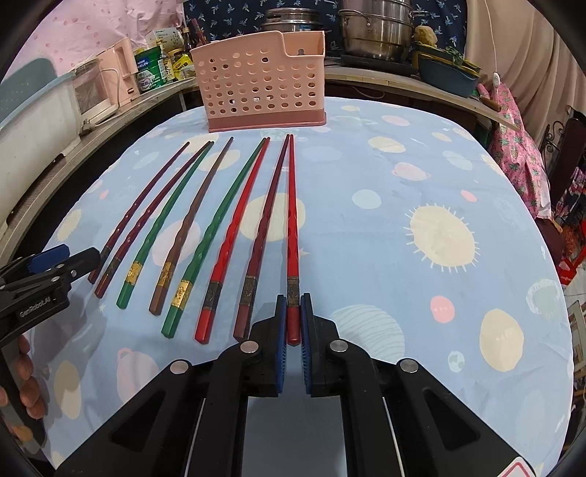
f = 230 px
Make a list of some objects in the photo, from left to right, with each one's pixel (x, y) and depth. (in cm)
1. brown chopstick: [160, 293], 13.4 cm
2. green chopstick: [179, 302], 12.9 cm
3. pink plastic basket: [271, 79], 24.0 cm

